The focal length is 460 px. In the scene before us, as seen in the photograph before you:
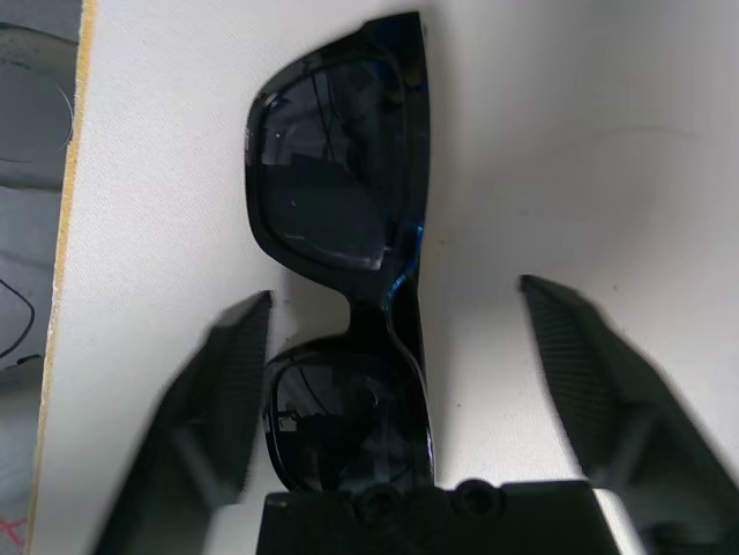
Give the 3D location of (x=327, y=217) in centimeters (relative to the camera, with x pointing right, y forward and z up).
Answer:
(-1.1, 13.4, 1.7)

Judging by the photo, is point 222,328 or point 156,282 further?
point 156,282

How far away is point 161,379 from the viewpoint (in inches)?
6.16

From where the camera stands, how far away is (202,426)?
7.9 centimetres

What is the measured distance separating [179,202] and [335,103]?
6.0cm

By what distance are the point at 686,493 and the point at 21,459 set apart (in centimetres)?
55.3

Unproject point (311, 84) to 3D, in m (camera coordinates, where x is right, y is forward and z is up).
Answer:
(-0.015, 0.129, 0.055)

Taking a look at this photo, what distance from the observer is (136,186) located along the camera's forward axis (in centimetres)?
14.5

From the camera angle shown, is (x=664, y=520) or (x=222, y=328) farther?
(x=222, y=328)

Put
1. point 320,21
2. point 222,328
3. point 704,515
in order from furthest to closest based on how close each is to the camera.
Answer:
point 320,21
point 222,328
point 704,515

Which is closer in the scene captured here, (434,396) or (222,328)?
(222,328)

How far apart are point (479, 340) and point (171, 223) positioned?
0.108 meters

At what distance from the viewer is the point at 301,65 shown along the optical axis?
133 mm

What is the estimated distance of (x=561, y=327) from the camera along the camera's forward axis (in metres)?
0.104

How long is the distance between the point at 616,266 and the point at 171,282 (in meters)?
0.144

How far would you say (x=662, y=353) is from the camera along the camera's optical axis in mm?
147

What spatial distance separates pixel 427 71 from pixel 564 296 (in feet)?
0.254

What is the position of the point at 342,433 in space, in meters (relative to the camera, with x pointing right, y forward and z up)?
(-0.007, 0.139, -0.048)

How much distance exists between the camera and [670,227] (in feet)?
0.458

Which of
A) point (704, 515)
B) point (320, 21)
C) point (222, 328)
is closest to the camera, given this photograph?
point (704, 515)

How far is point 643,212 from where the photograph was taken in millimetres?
139

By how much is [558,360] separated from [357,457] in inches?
2.69

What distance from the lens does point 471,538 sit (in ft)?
0.197
